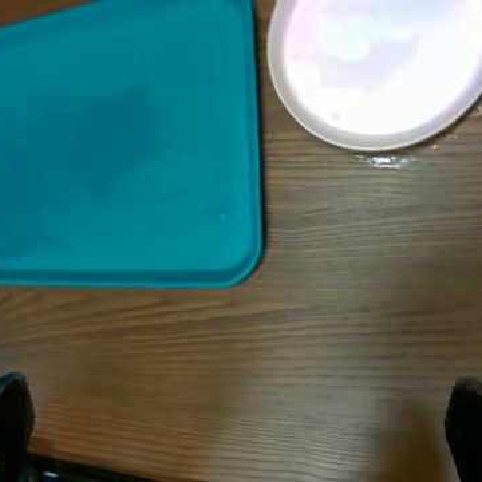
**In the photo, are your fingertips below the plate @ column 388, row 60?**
Yes.

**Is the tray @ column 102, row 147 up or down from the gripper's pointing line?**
In the gripper's frame, the vertical direction toward the tray @ column 102, row 147 is down.

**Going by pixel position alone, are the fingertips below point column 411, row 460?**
No.

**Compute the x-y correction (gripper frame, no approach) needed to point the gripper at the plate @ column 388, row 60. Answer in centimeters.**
It's 12.6 centimeters right and 5.7 centimeters up in the gripper's frame.

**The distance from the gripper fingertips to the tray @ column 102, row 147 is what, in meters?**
It's 0.433 meters.

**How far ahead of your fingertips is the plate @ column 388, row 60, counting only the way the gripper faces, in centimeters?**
Approximately 32.3 centimeters.

